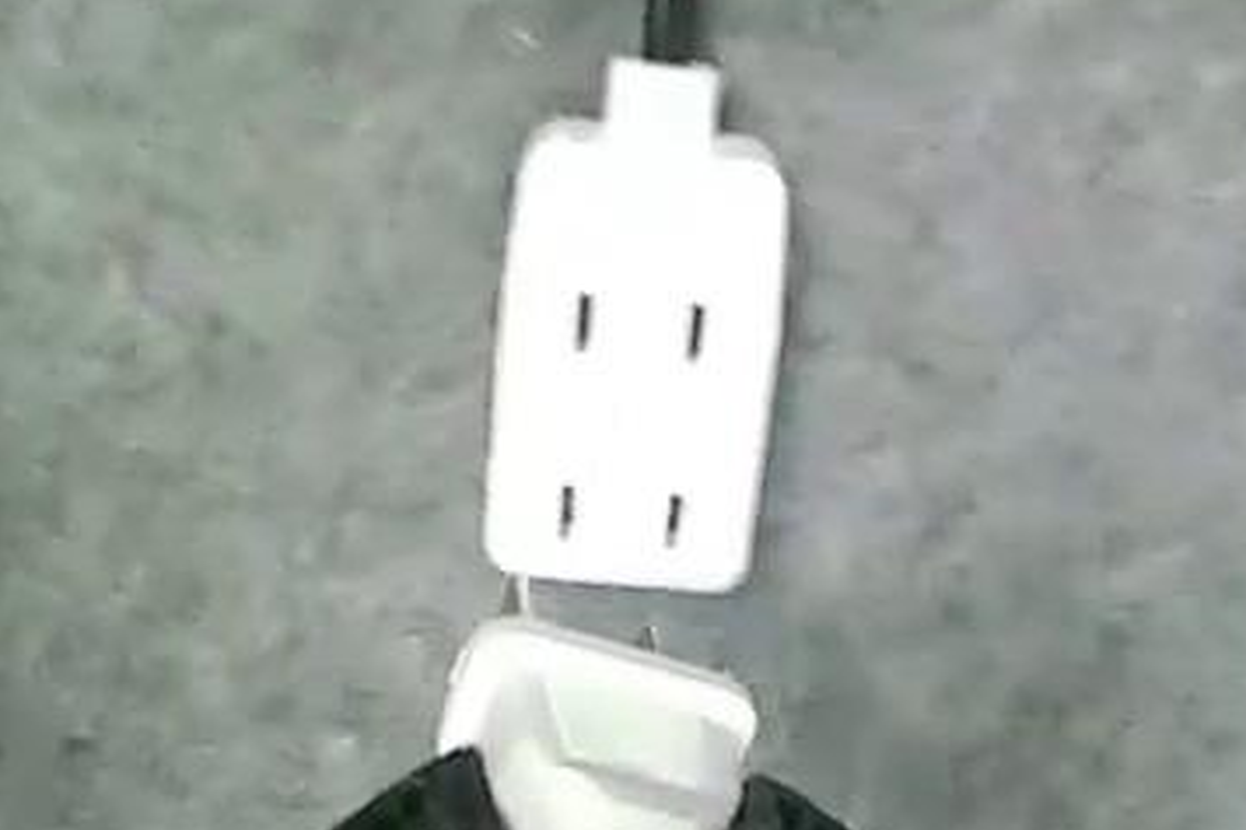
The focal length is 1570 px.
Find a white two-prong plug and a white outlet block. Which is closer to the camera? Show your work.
White two-prong plug: pixel (610, 765), depth ≈ 12.2 cm
White outlet block: pixel (642, 355), depth ≈ 16.6 cm
Depths: 12.2 < 16.6
Answer: white two-prong plug
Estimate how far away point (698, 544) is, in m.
0.176
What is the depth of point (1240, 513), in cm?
20.3
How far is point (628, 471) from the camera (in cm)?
17.2
